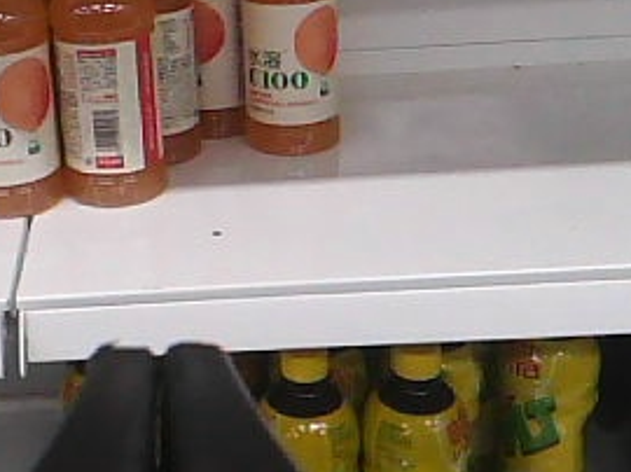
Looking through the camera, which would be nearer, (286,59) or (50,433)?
(286,59)

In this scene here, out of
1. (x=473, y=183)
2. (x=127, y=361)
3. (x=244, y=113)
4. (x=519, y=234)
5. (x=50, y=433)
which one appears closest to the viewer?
(x=127, y=361)

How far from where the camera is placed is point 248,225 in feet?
2.23

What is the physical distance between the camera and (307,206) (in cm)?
70.3

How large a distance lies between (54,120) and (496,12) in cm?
39.5

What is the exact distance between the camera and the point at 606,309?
63.3 cm

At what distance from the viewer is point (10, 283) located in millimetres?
618

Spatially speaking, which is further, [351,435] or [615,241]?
[351,435]

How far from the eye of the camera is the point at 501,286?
62.3 cm

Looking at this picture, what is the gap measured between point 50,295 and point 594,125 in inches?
15.99

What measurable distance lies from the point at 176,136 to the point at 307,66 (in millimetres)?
97

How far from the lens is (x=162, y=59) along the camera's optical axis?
71.3cm

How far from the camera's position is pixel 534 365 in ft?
2.68

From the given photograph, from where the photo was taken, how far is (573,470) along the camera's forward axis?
0.86m

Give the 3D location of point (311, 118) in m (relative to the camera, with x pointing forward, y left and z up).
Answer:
(0.766, 0.002, 0.078)

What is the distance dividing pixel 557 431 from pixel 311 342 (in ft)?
0.94

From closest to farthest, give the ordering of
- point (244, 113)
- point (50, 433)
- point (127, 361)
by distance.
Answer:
point (127, 361)
point (244, 113)
point (50, 433)

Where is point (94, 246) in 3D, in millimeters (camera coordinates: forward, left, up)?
(656, 126, -7)

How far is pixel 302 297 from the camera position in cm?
61.2

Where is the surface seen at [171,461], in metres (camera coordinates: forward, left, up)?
(0.097, 0.012, -0.019)

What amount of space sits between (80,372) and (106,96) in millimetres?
191

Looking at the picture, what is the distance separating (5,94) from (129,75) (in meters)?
0.07

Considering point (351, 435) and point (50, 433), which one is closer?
point (351, 435)
